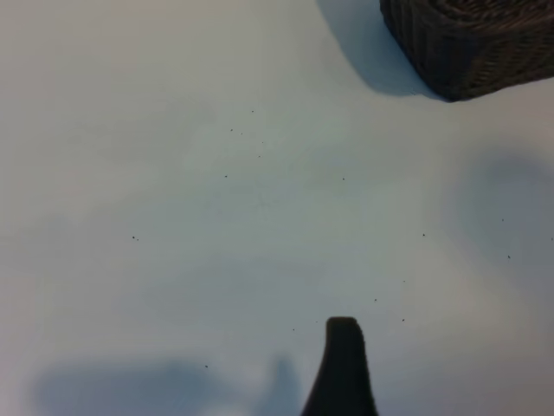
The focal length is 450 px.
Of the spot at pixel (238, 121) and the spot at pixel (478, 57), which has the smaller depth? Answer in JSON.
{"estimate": "spot at pixel (478, 57)"}
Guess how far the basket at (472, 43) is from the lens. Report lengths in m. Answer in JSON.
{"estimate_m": 0.329}
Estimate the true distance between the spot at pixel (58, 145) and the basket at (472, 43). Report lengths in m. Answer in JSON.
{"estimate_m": 0.346}
